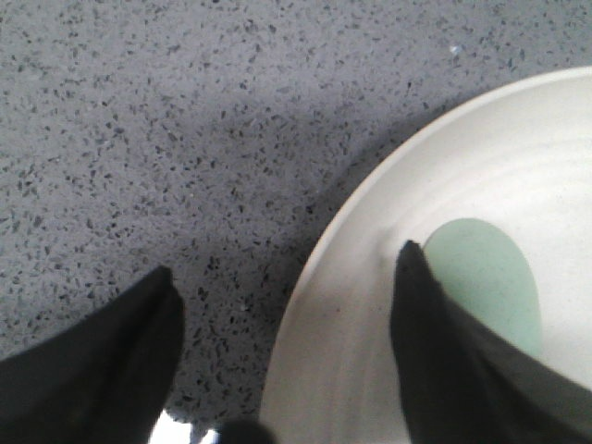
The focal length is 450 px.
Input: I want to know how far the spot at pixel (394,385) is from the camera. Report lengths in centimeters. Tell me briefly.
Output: 14.7 centimetres.
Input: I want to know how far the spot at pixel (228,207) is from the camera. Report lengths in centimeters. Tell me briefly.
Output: 15.8 centimetres.
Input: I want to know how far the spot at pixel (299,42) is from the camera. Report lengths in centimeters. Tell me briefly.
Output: 17.2 centimetres.
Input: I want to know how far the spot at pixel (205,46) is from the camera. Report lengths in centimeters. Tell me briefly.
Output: 17.1 centimetres.
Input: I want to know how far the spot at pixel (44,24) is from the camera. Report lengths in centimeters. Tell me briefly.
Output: 17.1 centimetres.
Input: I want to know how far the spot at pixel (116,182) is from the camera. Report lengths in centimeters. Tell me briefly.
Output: 15.9 centimetres.
